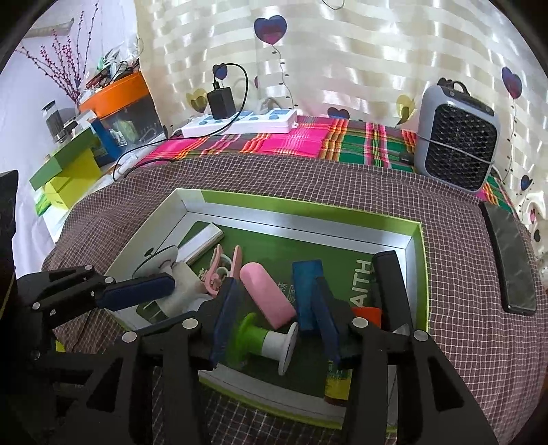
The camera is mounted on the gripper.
In this picture, how far from the camera is point <379, 331>? Answer in a sentence.
Measured from the camera, point <379, 331> is 6.7 centimeters away.
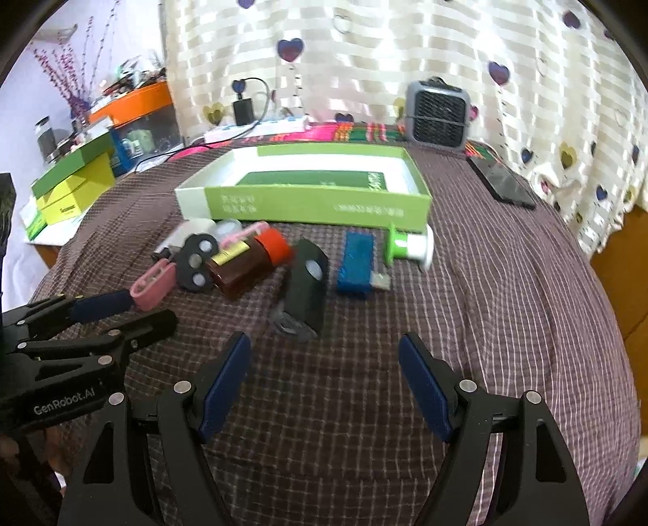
In this picture, how far from the camera is point <305, 228>? Answer in a sentence.
Measured from the camera, point <305, 228> is 21.6 centimeters away.
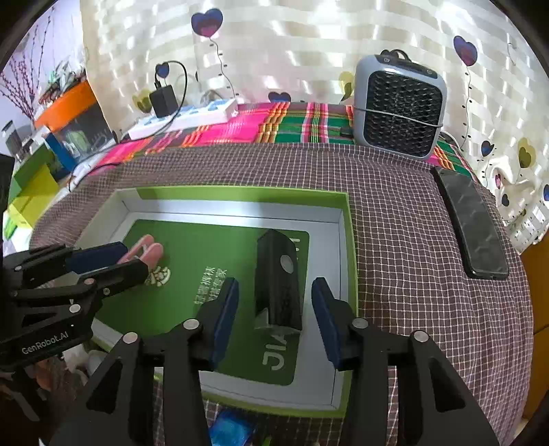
In this picture, how far from the camera is point <447, 270>? Answer in a sentence.
Measured from the camera, point <447, 270> is 13.3 centimeters away.
